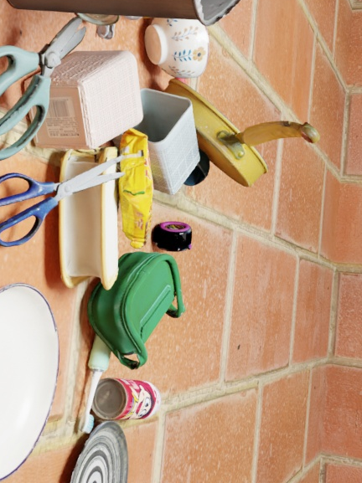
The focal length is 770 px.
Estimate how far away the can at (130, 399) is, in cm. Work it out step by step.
Opposite edges: (93, 400), (160, 400)
Actual size ≈ 9.2 cm
Size in the image = 160 − 93 = 67 px
Distance = focal length × actual size ÷ size in the image = 770 × 9.2 ÷ 67 = 105.7 cm
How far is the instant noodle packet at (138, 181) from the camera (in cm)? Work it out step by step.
Opposite edges: (135, 129), (135, 248)
Actual size ≈ 15.1 cm
Size in the image = 248 − 129 = 119 px
Distance = focal length × actual size ÷ size in the image = 770 × 15.1 ÷ 119 = 97.7 cm
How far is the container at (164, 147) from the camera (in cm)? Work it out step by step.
Opposite edges: (154, 89), (172, 194)
Actual size ≈ 14.4 cm
Size in the image = √((172 − 154)² + (194 − 89)²) = 107 px
Distance = focal length × actual size ÷ size in the image = 770 × 14.4 ÷ 107 = 103.6 cm
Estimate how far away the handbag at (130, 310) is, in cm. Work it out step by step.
Opposite edges: (173, 256), (105, 345)
Actual size ≈ 14.2 cm
Size in the image = √((173 − 105)² + (345 − 256)²) = 112 px
Distance = focal length × actual size ÷ size in the image = 770 × 14.2 ÷ 112 = 97.6 cm
